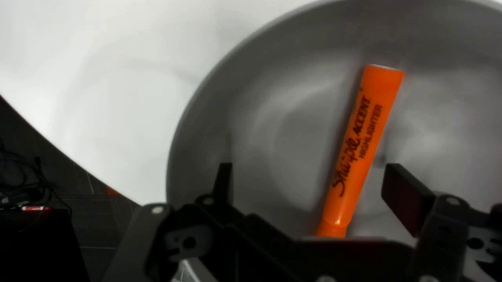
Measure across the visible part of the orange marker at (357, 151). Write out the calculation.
True size ≈ 1.8 cm
Endpoints: (341, 147), (374, 157)
Size in pixels = √((374 − 341)² + (157 − 147)²) = 34 px
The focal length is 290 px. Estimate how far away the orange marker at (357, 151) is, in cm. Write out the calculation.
Distance = focal length × true size / size in pixels = 290 × 1.8 / 34 = 15.4 cm
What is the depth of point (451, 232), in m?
0.090
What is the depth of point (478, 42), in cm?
11.2
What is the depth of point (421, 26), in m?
0.115
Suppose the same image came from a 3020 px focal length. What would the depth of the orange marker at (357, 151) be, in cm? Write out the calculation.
Distance = focal length × true size / size in pixels = 3020 × 1.8 / 34 = 159.9 cm
